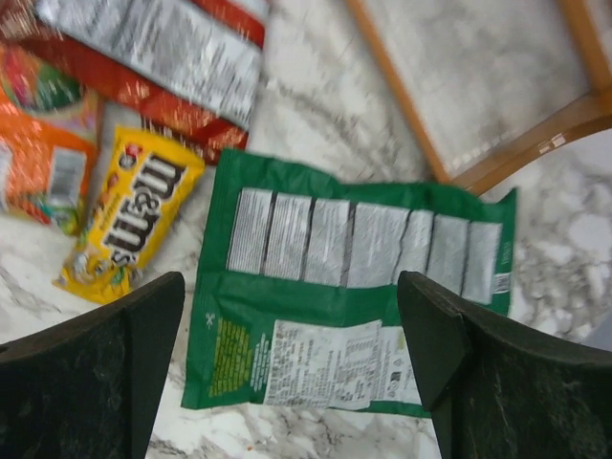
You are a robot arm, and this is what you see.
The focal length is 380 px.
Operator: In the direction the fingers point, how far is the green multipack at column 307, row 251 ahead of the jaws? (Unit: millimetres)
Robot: 82 millimetres
